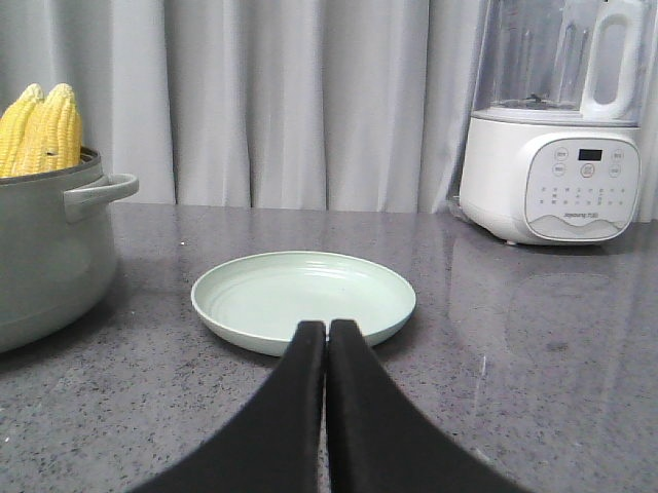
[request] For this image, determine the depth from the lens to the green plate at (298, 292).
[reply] 20 inches
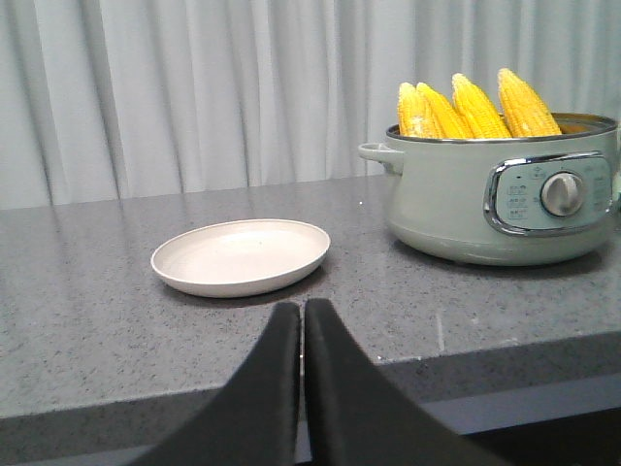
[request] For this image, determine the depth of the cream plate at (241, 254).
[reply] 22 inches
